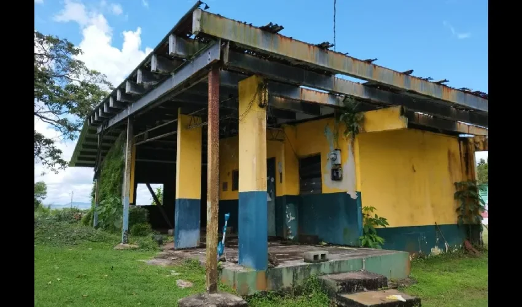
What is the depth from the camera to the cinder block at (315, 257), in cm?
624.6
